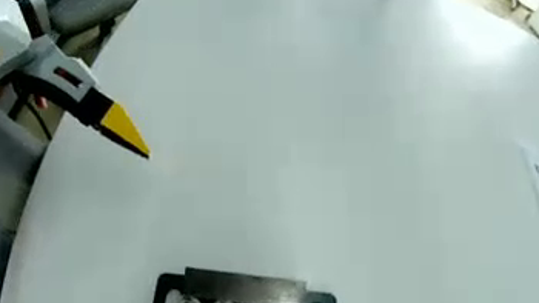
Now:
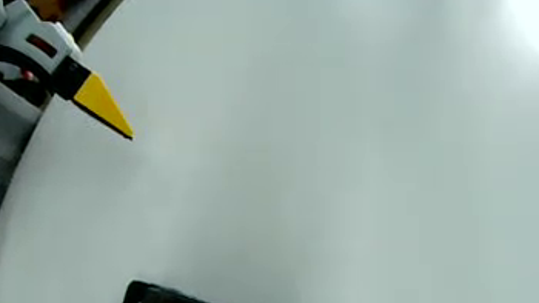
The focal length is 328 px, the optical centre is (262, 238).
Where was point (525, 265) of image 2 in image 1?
[471, 225]
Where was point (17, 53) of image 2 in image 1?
[46, 83]
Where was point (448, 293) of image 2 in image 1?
[412, 251]
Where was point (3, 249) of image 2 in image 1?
[25, 266]
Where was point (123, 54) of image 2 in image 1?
[117, 89]
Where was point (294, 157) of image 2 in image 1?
[277, 164]
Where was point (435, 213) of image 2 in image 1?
[390, 193]
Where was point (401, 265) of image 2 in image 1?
[371, 234]
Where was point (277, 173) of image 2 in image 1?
[266, 176]
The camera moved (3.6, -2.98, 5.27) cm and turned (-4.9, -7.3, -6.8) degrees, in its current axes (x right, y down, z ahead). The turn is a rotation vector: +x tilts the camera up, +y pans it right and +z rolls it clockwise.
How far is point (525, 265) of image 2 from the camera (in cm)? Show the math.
Same point in image 1: (471, 225)
Lens distortion: too large to triangulate
Estimated depth ≈ 19.2 cm
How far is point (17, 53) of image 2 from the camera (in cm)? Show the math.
Same point in image 1: (46, 83)
Lens distortion: too large to triangulate
Estimated depth ≈ 13.5 cm
